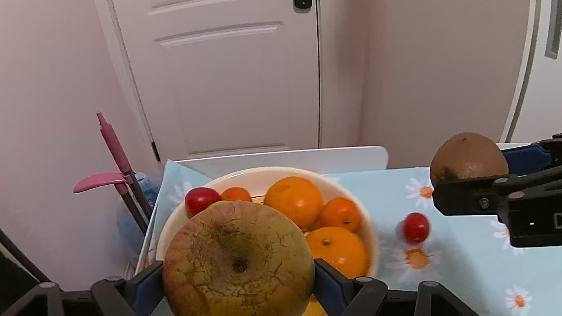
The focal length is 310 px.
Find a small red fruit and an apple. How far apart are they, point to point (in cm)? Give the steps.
Small red fruit: pixel (415, 224), depth ≈ 27.2 cm
Apple: pixel (238, 268), depth ≈ 12.7 cm
Gap in the image plane ≈ 18.0 cm
Depth gap = 27.2 - 12.7 = 14.5 cm
Straight-line distance = √(gap in the image plane² + depth gap²) = √(18.0² + 14.5²) = 23.1 cm
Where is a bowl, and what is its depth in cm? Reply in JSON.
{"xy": [257, 180], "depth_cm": 34.5}
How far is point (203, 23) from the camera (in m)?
1.02
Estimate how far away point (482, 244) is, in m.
0.26
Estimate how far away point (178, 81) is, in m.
1.18
